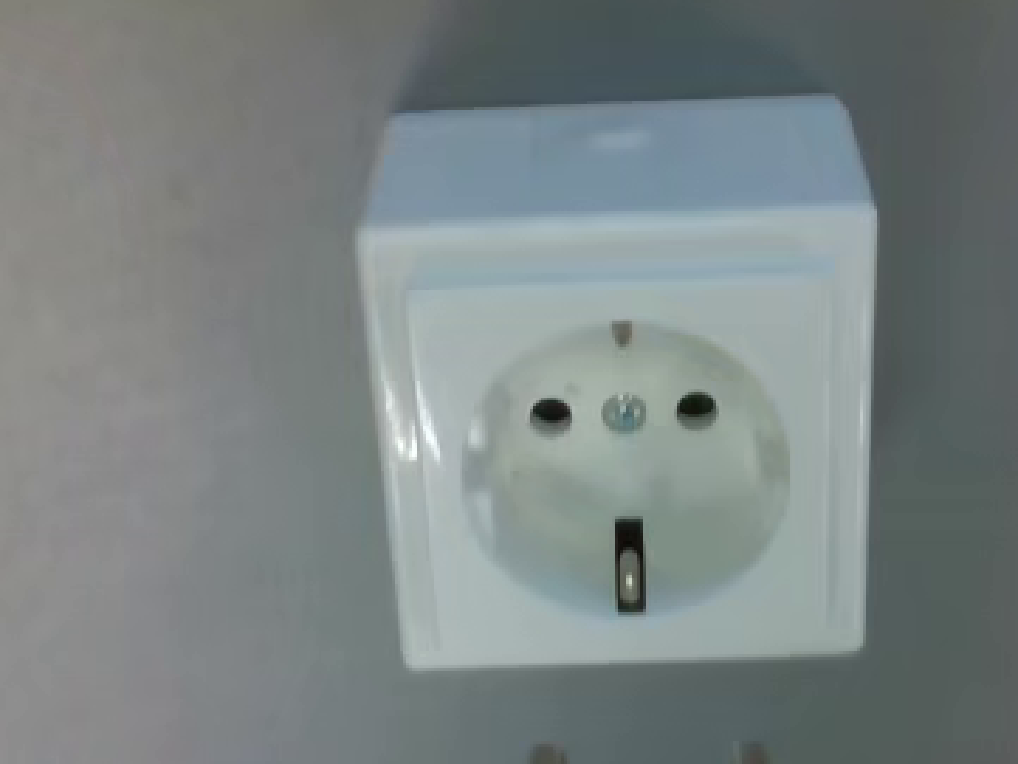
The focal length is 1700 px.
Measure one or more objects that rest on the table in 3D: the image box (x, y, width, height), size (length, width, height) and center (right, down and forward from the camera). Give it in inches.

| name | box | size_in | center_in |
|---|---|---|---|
| white power socket | [358, 96, 519, 572] | [2.4, 2.3, 2.0] | [0.6, -0.1, 9.1] |

